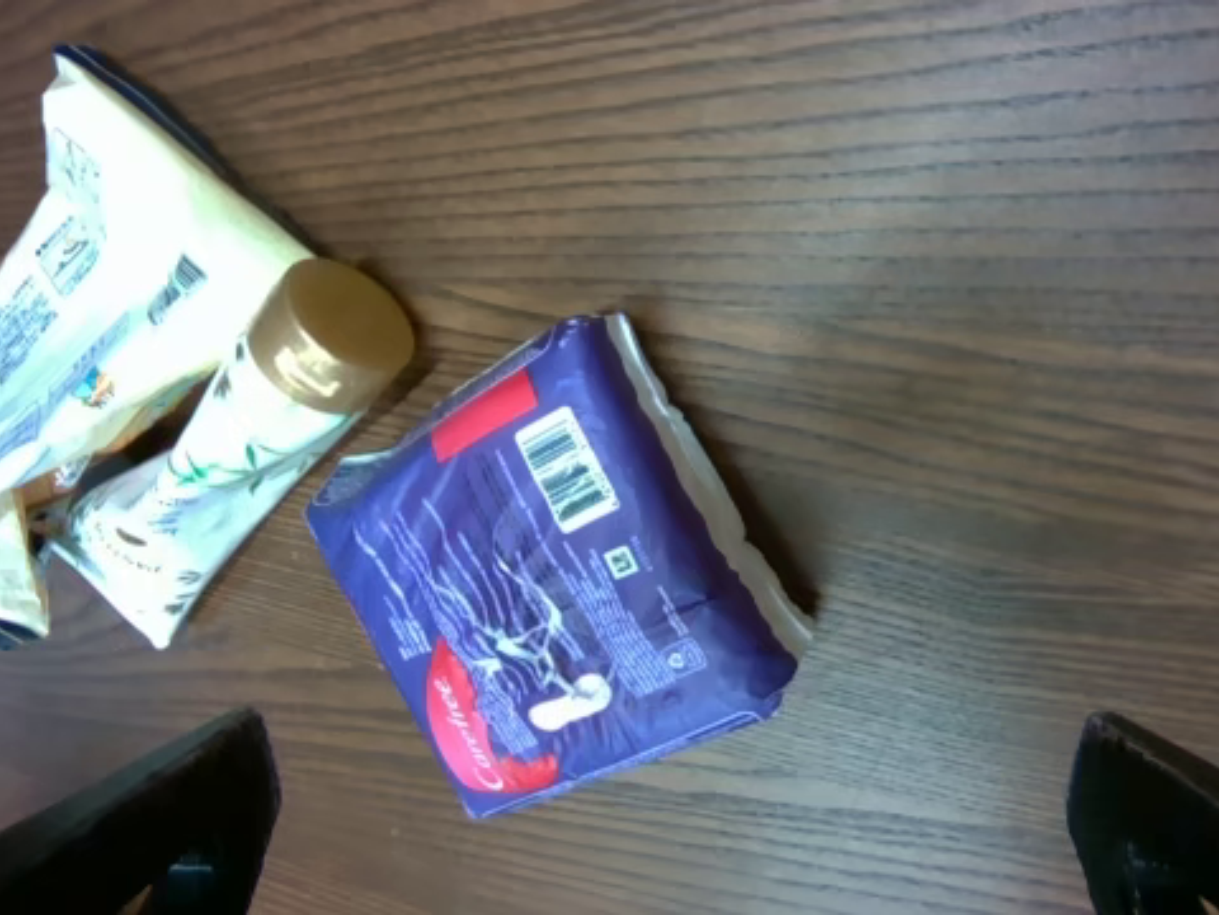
> Quick one: in the image, is the packet near (102, 321) right of the purple pack near (587, 631) or left of it? Answer in JSON.
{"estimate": "left"}
> Is the purple pack near (587, 631) less than 59 mm wide from edge to edge? Answer in JSON.
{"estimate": false}
> The purple pack near (587, 631) doesn't move. Which direction in the frame, up or down, does the packet near (102, 321) have to travel to reach it? Answer in JSON.
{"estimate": "down"}
